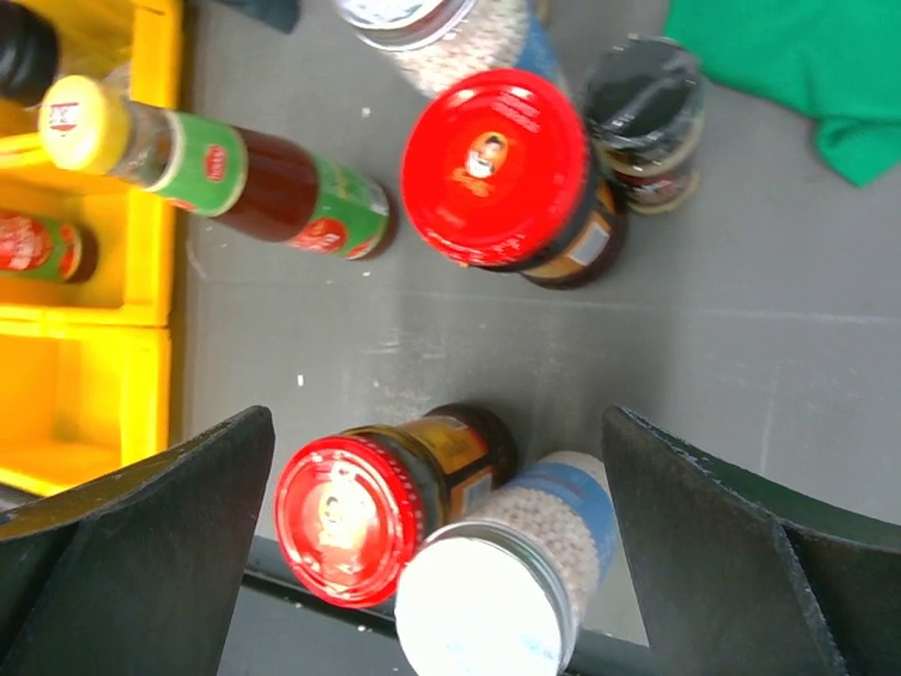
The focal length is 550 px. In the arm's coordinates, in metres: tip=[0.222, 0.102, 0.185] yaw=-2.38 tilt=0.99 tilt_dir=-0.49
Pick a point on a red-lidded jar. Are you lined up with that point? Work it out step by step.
Red-lidded jar: pixel (363, 493)
Going straight down, the gripper lands at: (571, 393)
Error right in the picture ≈ -0.048 m
Error up in the picture ≈ -0.033 m
Picture right, in the arm's axes = (cos(yaw), sin(yaw)) = (cos(-2.38), sin(-2.38)) = (-0.724, -0.690)
Picture up, in the arm's axes = (-sin(yaw), cos(yaw)) = (0.690, -0.724)
Move = error right × picture right + error up × picture up = -0.048 × (-0.724, -0.690) + (-0.033) × (0.690, -0.724) = (0.012, 0.057) m
Target = tip + move = (0.222, 0.102) + (0.012, 0.057) = (0.234, 0.159) m
Distance to move = √(0.012² + 0.057²) = 0.058 m
Lined up (within 0.02 m)? 0.058 ≥ 0.02, so no
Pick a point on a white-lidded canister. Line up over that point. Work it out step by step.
White-lidded canister: pixel (496, 592)
Going straight down, the gripper lands at: (571, 393)
Error right in the picture ≈ 0.008 m (as if seen from straight overhead; perspective puts the point's pixel left of the landing spot)
Error up in the picture ≈ -0.056 m
Picture right, in the arm's axes = (cos(yaw), sin(yaw)) = (cos(-2.38), sin(-2.38)) = (-0.724, -0.690)
Picture up, in the arm's axes = (-sin(yaw), cos(yaw)) = (0.690, -0.724)
Move = error right × picture right + error up × picture up = 0.008 × (-0.724, -0.690) + (-0.056) × (0.690, -0.724) = (-0.044, 0.035) m
Target = tip + move = (0.222, 0.102) + (-0.044, 0.035) = (0.178, 0.137) m
Distance to move = √((-0.044)² + 0.035²) = 0.056 m
Already lined up (within 0.02 m)? 0.056 ≥ 0.02, so no
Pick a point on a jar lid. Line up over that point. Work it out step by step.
Jar lid: pixel (496, 161)
Going straight down, the gripper lands at: (571, 393)
Error right in the picture ≈ 0.004 m
Error up in the picture ≈ 0.082 m
Picture right, in the arm's axes = (cos(yaw), sin(yaw)) = (cos(-2.38), sin(-2.38)) = (-0.724, -0.690)
Picture up, in the arm's axes = (-sin(yaw), cos(yaw)) = (0.690, -0.724)
Move = error right × picture right + error up × picture up = 0.004 × (-0.724, -0.690) + 0.082 × (0.690, -0.724) = (0.054, -0.062) m
Target = tip + move = (0.222, 0.102) + (0.054, -0.062) = (0.276, 0.040) m
Distance to move = √(0.054² + (-0.062)²) = 0.082 m
Already lined up (within 0.02 m)? 0.082 ≥ 0.02, so no
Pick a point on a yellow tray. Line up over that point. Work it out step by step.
Yellow tray: pixel (138, 31)
Going straight down, the gripper lands at: (571, 393)
Error right in the picture ≈ -0.295 m
Error up in the picture ≈ 0.250 m
Picture right, in the arm's axes = (cos(yaw), sin(yaw)) = (cos(-2.38), sin(-2.38)) = (-0.724, -0.690)
Picture up, in the arm's axes = (-sin(yaw), cos(yaw)) = (0.690, -0.724)
Move = error right × picture right + error up × picture up = -0.295 × (-0.724, -0.690) + 0.250 × (0.690, -0.724) = (0.386, 0.023) m
Target = tip + move = (0.222, 0.102) + (0.386, 0.023) = (0.608, 0.125) m
Distance to move = √(0.386² + 0.023²) = 0.387 m
Already lined up (within 0.02 m)? 0.387 ≥ 0.02, so no
